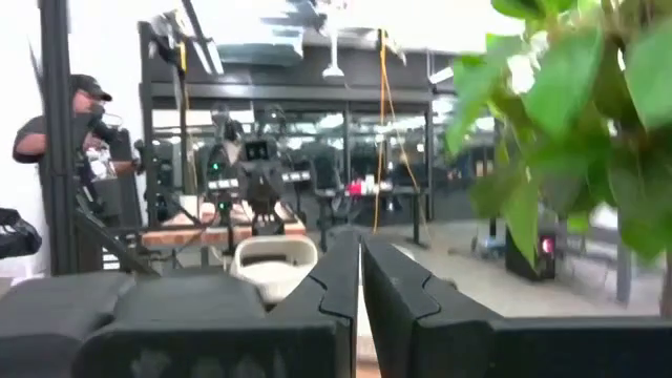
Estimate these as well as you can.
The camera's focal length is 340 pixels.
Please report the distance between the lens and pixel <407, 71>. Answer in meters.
5.337 m.
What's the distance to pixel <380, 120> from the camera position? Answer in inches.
207.4 in.
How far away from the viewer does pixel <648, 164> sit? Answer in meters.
0.125 m.
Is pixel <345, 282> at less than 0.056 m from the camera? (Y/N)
N.
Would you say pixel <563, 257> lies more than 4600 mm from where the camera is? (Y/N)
N.
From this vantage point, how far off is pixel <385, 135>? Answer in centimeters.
523.7 cm.
